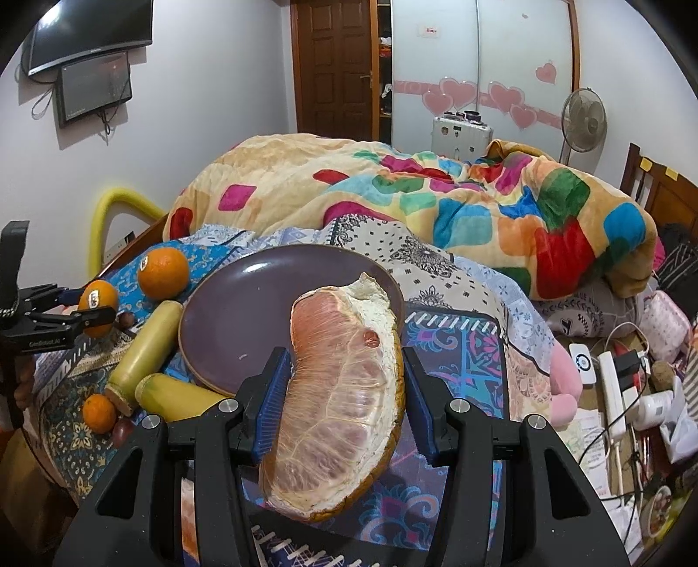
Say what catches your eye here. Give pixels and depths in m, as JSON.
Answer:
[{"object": "purple plate", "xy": [244, 314], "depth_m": 0.236}, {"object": "colourful blanket", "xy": [393, 196], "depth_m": 0.543}, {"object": "pink pomelo wedge", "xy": [338, 401], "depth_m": 0.090}]

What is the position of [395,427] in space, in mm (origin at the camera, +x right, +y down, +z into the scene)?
(19, 48, 85)

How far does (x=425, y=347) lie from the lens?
0.680ft

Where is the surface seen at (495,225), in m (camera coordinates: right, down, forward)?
(0.298, -0.124, 0.451)

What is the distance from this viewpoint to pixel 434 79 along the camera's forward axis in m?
1.385

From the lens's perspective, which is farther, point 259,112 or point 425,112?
point 259,112

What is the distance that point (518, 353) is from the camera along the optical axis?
339mm

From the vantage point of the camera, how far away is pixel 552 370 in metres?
0.336

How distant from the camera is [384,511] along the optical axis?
0.114m

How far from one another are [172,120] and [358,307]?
1715mm

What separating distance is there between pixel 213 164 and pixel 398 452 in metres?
0.845

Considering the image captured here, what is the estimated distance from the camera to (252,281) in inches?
10.72

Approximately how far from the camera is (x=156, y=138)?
1056 mm

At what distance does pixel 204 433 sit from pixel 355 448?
48 millimetres

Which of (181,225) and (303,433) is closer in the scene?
(303,433)

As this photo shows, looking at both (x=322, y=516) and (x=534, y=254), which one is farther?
(x=534, y=254)

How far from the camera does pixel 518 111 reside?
128.3 cm

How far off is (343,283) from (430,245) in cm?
23.4
